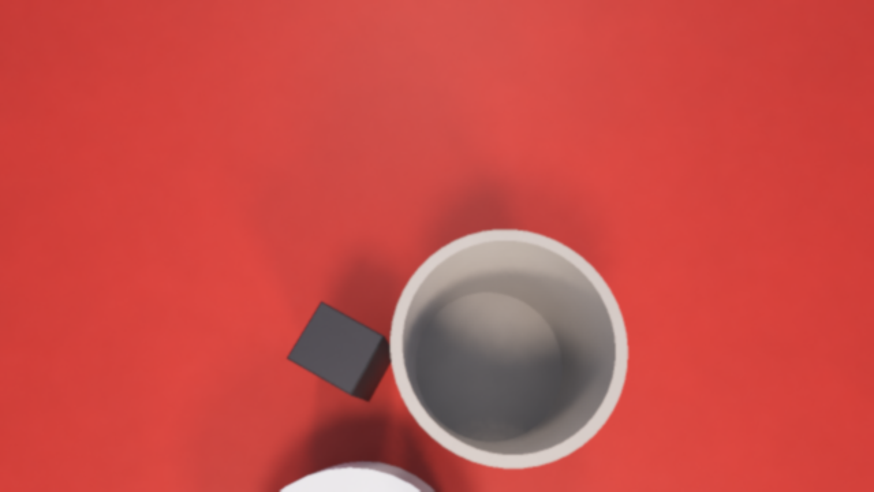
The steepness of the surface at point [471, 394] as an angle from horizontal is 0 degrees.
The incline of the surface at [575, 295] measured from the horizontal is 89 degrees.
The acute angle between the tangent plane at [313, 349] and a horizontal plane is 0 degrees.
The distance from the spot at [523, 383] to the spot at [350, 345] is 10.5 cm.
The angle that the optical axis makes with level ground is 73 degrees.
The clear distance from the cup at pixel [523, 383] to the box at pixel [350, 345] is 0.4 cm.
